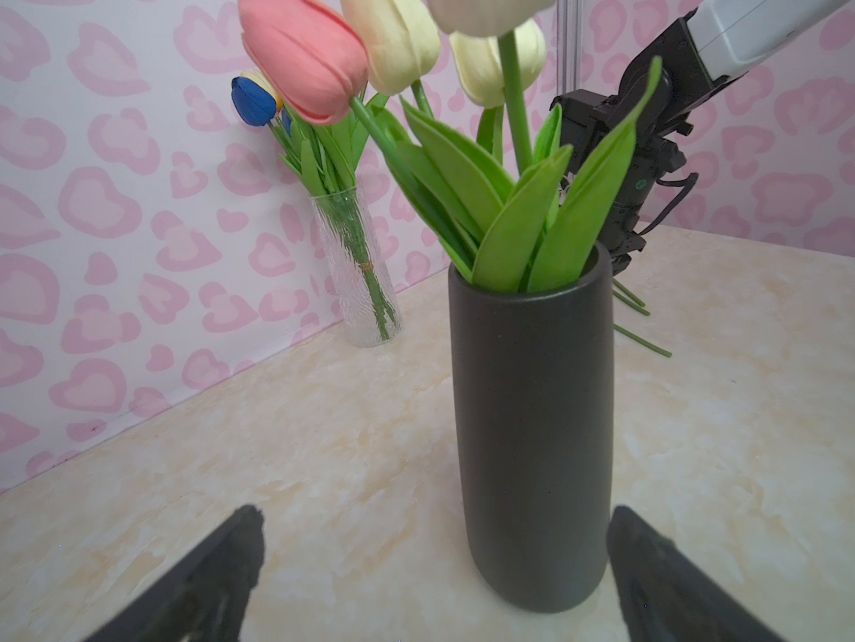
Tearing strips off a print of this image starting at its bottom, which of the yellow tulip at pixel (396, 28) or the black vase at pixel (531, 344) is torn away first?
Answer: The black vase.
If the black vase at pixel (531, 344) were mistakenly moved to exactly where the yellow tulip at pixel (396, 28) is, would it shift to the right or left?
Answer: Left.
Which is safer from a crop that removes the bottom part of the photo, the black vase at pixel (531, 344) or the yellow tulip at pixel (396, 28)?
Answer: The yellow tulip.
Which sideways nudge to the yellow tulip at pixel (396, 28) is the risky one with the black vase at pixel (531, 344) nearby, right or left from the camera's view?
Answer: Right.
